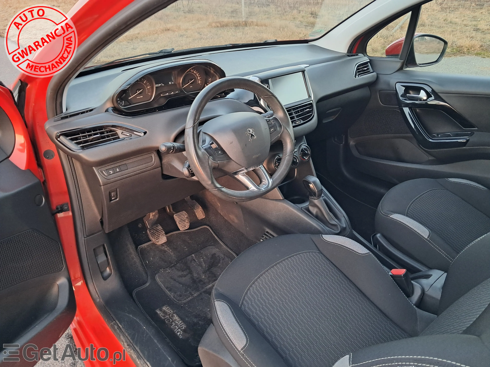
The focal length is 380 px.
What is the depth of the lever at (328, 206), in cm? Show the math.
Edges: (303, 178), (350, 237)
Physical size ≈ 26.8 cm
Apparent size = √((350 - 303)² + (237 - 178)²) = 75 px
Depth = focal length × physical size / apparent size = 380 × 26.8 / 75 = 135.8 cm
